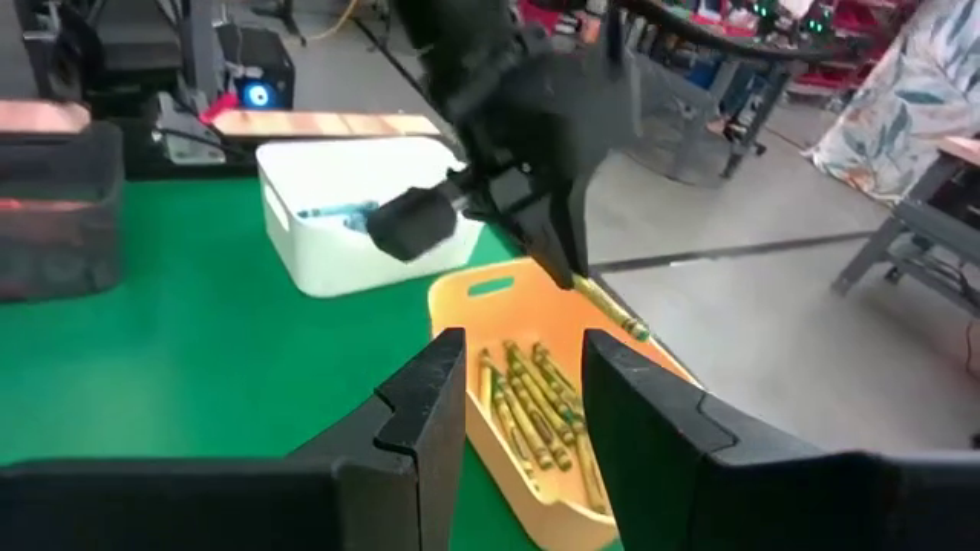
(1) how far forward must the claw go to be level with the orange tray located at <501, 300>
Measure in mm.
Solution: around 284 mm
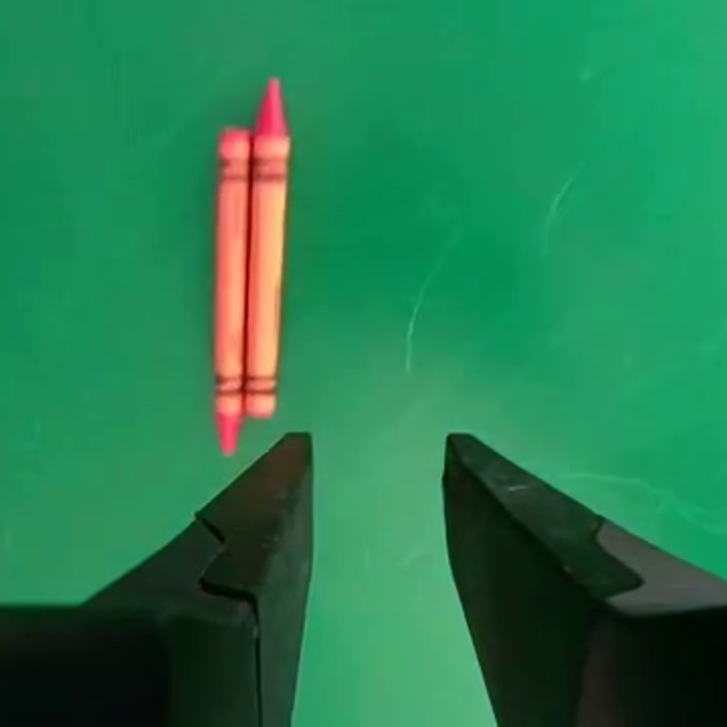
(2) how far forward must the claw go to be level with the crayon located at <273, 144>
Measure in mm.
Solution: around 86 mm
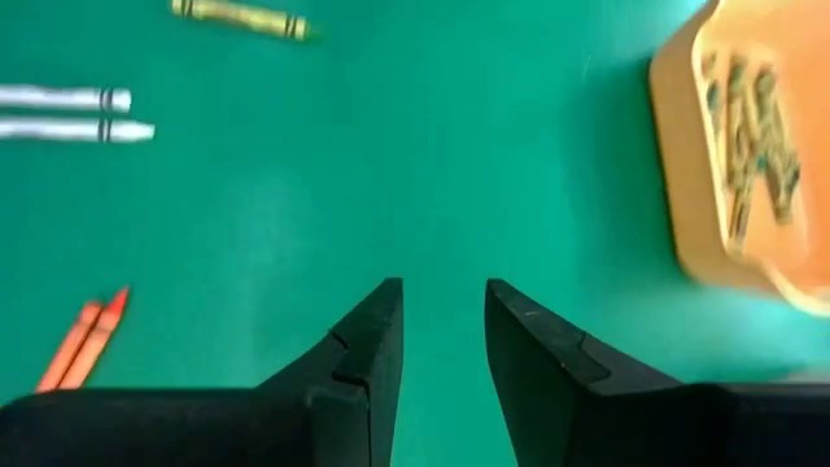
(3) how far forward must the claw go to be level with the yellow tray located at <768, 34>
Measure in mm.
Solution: around 244 mm
